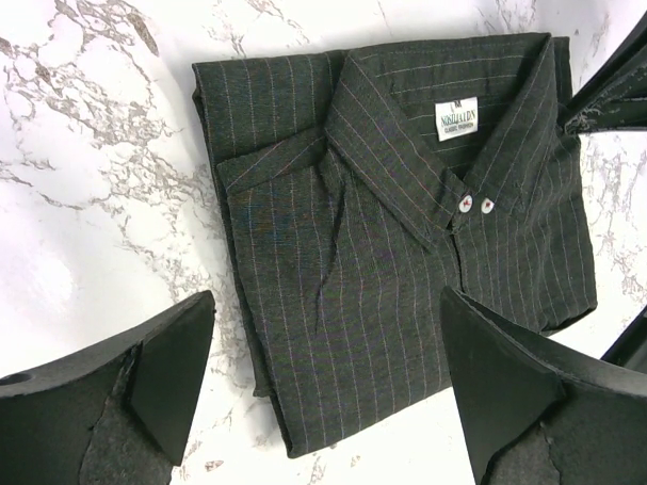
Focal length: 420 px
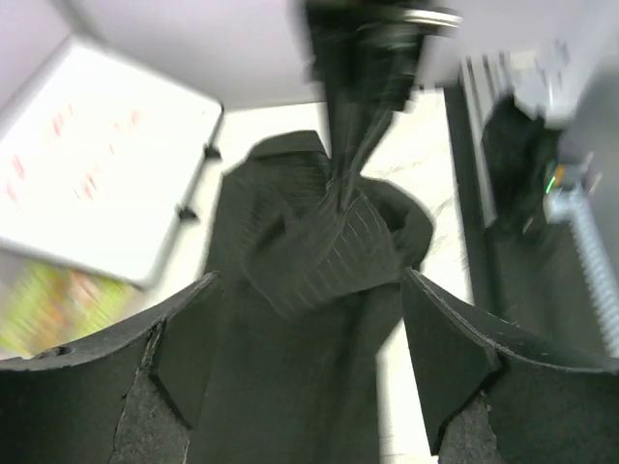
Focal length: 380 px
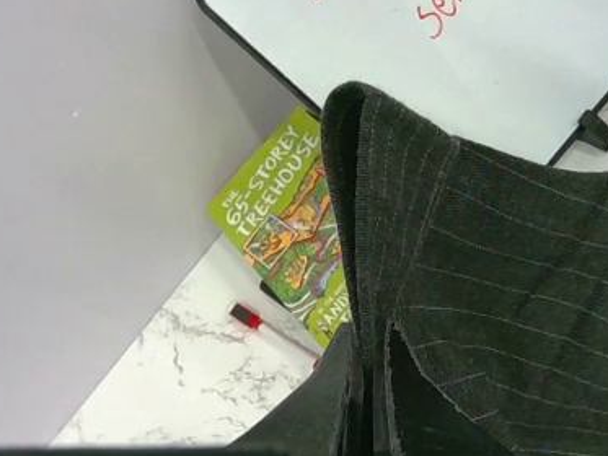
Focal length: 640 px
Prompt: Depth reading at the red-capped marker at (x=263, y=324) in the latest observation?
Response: 569 millimetres

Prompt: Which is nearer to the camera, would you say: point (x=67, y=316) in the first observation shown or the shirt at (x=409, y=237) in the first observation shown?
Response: Point (x=67, y=316) in the first observation shown

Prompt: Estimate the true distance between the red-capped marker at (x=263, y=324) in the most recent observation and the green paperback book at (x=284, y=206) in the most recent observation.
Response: 107 millimetres

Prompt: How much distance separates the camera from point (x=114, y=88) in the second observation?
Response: 697 millimetres

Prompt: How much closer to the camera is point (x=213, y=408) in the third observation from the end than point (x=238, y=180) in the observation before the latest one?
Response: 447 millimetres

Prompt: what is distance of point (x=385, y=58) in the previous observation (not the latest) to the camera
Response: 196 millimetres

